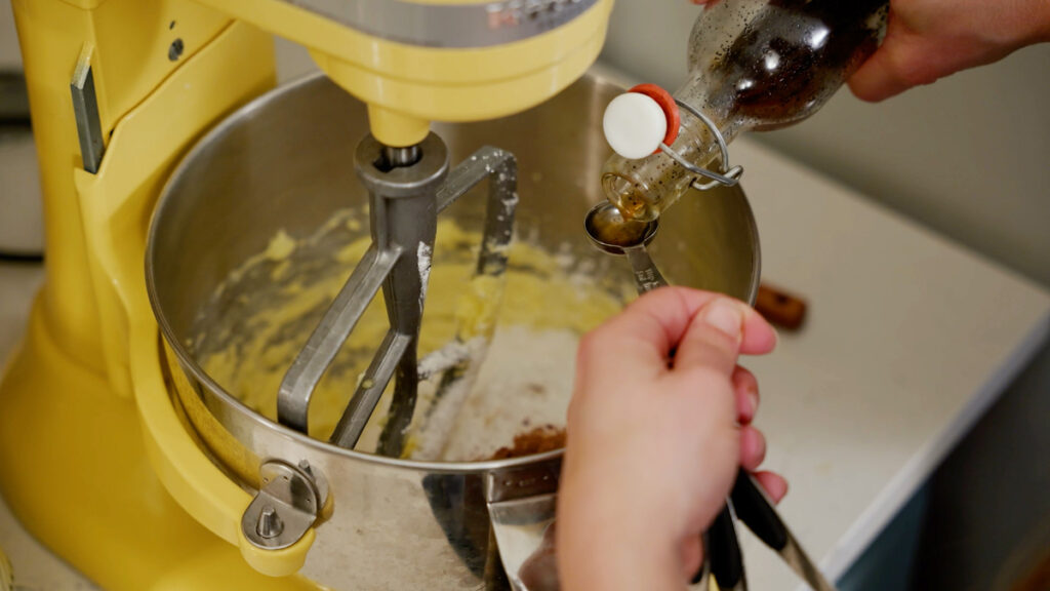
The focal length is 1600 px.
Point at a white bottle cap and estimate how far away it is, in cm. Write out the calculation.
Pixel: (635, 125)
Edges: (622, 93), (645, 156)
Apparent span = √((645 − 622)² + (156 − 93)²) = 67 px
Real span ≈ 2.1 cm
Depth = focal length × real span / apparent span = 1600 × 2.1 / 67 = 50.1 cm
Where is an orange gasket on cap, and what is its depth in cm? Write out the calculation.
Pixel: (664, 108)
Edges: (649, 84), (677, 138)
Apparent span = √((677 − 649)² + (138 − 84)²) = 61 px
Real span ≈ 2.0 cm
Depth = focal length × real span / apparent span = 1600 × 2.0 / 61 = 52.5 cm
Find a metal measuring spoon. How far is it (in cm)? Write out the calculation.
Pixel: (624, 242)
Edges: (595, 206), (663, 285)
Apparent span = √((663 − 595)² + (285 − 206)²) = 104 px
Real span ≈ 3.9 cm
Depth = focal length × real span / apparent span = 1600 × 3.9 / 104 = 60.0 cm
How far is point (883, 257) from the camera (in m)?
0.781
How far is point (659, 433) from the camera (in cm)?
46.4
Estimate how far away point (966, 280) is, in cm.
76.9
